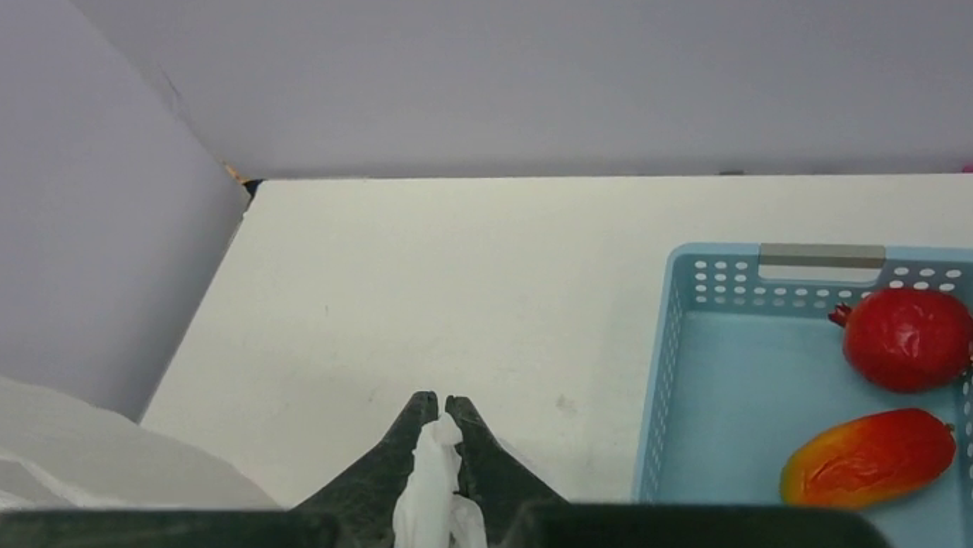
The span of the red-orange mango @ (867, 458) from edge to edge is 54 millimetres.
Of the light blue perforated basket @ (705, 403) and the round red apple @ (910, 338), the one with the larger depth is the light blue perforated basket.
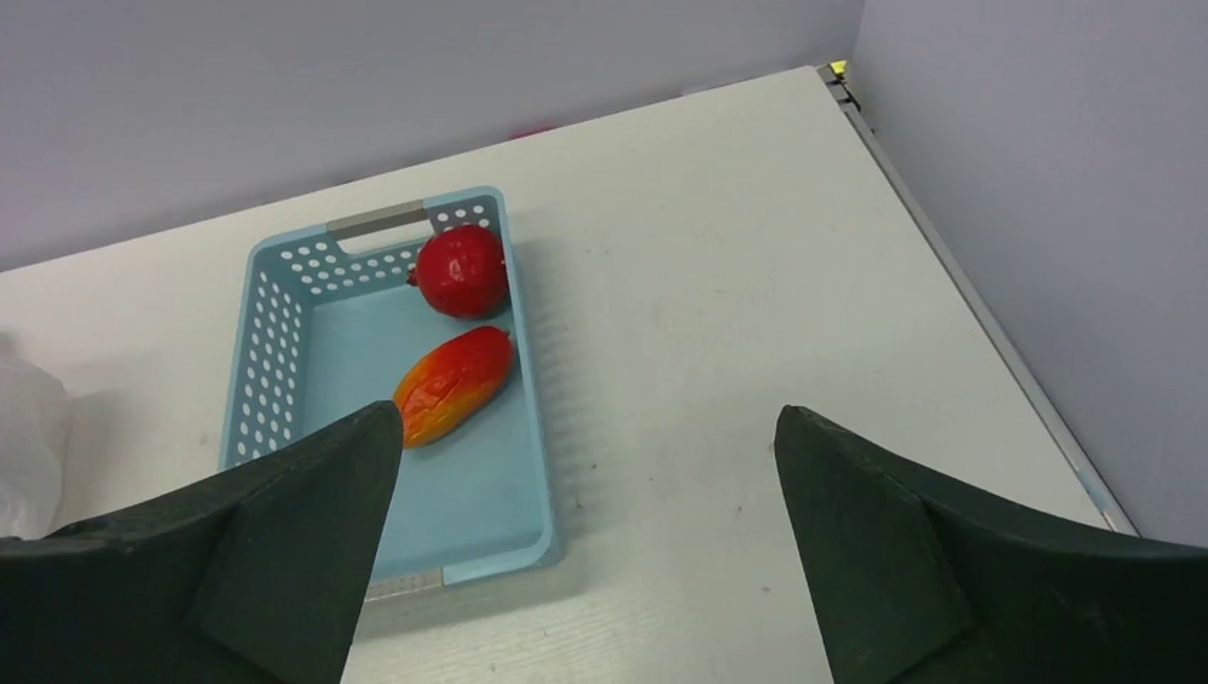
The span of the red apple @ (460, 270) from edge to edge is 74 millimetres.
